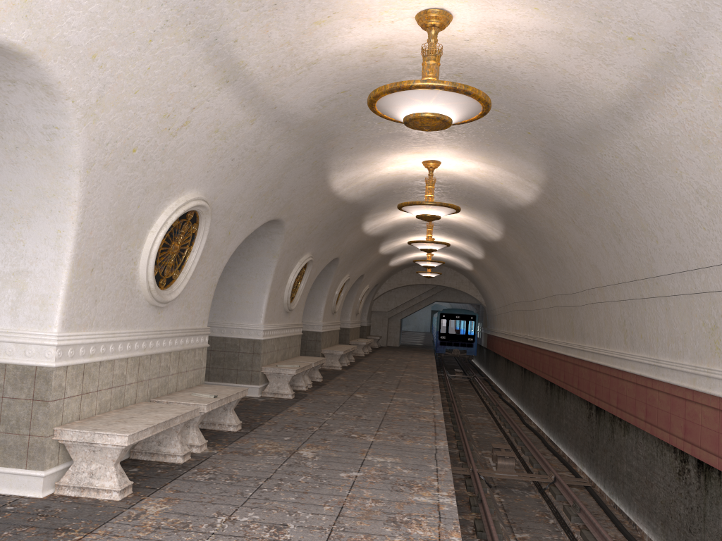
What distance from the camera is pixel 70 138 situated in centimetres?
427

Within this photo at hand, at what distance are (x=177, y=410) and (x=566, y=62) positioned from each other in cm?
472

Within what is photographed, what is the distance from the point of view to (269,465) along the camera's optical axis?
609 cm

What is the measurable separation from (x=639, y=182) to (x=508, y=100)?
160 cm

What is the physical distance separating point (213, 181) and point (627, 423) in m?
6.57

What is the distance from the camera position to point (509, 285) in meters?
18.9

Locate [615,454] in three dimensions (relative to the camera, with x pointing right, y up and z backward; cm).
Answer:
(379, -274, -929)

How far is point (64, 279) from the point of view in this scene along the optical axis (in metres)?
4.81

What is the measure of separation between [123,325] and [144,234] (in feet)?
2.85

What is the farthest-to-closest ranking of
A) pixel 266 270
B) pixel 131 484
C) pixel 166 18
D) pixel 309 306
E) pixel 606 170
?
pixel 309 306 > pixel 266 270 > pixel 606 170 > pixel 131 484 > pixel 166 18

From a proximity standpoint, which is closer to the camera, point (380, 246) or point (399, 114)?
point (399, 114)

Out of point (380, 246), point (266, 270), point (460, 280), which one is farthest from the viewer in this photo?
point (460, 280)

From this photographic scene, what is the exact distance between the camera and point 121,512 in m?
4.48

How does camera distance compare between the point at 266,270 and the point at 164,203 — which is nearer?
the point at 164,203

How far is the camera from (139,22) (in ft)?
12.9

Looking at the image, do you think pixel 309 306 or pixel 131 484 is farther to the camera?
pixel 309 306

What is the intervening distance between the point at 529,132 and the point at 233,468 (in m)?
4.97

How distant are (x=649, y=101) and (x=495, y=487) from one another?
7.06 meters

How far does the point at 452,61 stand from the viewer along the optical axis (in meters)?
6.02

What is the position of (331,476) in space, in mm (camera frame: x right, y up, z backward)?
(-279, -1922, -5826)

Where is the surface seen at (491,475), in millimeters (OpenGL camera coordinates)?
(2092, -3305, -10055)

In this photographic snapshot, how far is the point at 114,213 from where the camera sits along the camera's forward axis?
5163 millimetres

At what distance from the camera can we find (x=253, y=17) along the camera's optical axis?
459 cm
